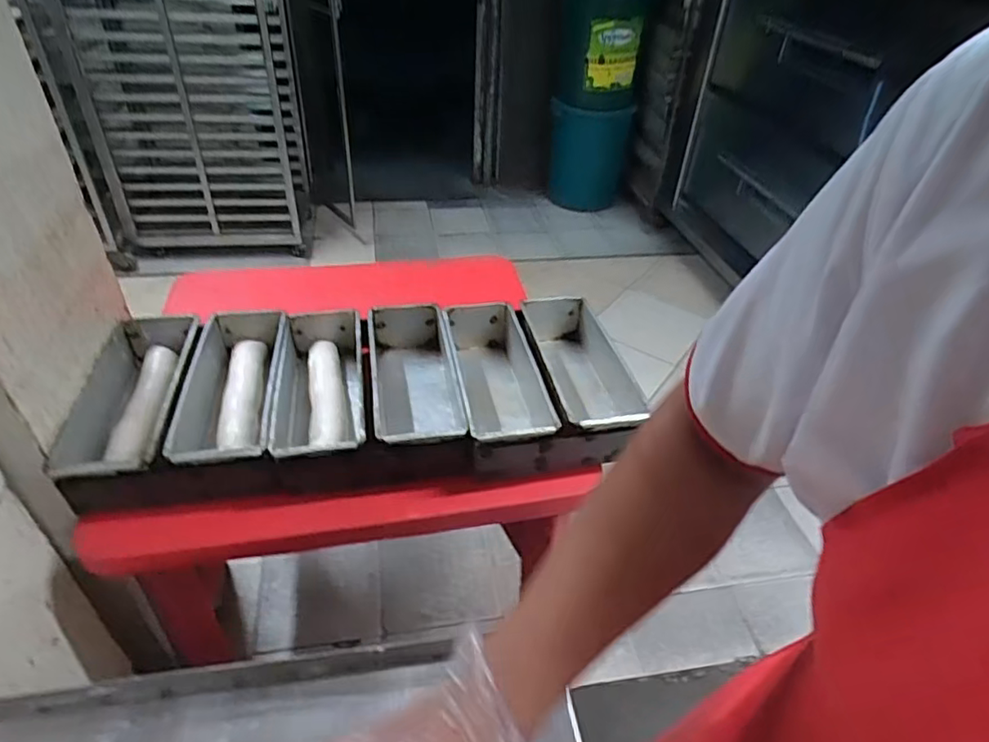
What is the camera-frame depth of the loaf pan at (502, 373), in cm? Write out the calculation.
Edge pixels: (487, 303), (518, 440)
Actual size across the line of sight: about 23.4 cm
Apparent size = sqrt((518 - 487)^2 + (440 - 303)^2) = 140 px
Focal length: about 610 px
Depth = focal length * actual size / apparent size = 610 * 23.4 / 140 = 102.0 cm
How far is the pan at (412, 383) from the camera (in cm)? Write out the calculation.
Edge pixels: (415, 305), (415, 443)
Actual size across the line of sight: about 22.9 cm
Apparent size = 443 - 305 = 138 px
Depth = focal length * actual size / apparent size = 610 * 22.9 / 138 = 101.2 cm
